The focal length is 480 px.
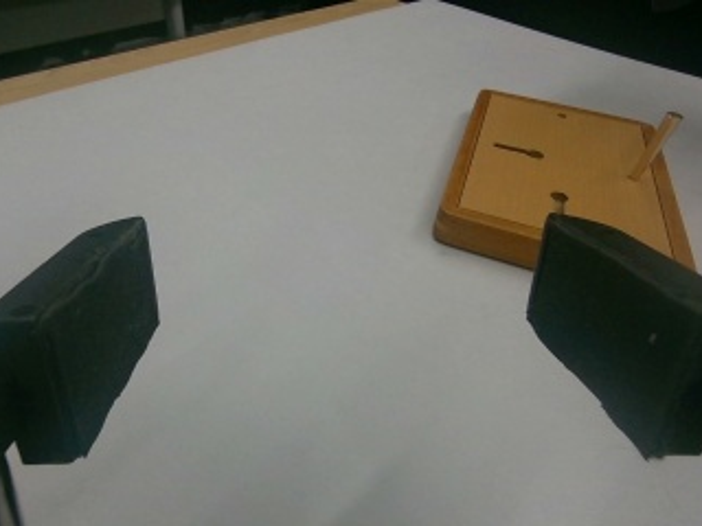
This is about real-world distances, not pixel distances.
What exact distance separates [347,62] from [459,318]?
309mm

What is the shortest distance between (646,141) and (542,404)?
0.225 meters

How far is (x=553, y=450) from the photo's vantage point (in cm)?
18.2

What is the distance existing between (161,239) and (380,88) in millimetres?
246

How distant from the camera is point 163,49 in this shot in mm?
438

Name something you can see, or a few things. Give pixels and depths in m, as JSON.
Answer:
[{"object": "board", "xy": [560, 178], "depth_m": 0.285}]

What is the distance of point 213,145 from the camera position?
0.312 metres

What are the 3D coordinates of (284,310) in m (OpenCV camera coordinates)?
(-0.031, 0.021, 0.216)

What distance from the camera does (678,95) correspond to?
0.464 meters

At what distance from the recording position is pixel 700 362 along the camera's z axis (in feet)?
0.222

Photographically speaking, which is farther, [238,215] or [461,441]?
[238,215]

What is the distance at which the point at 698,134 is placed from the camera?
1.318ft

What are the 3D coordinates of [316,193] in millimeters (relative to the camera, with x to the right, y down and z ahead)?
(-21, -41, 285)

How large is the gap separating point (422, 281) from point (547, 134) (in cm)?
15.7

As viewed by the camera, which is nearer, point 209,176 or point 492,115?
point 209,176

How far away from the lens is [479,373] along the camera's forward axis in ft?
0.667

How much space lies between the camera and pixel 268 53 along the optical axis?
44.3 cm

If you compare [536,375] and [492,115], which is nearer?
[536,375]
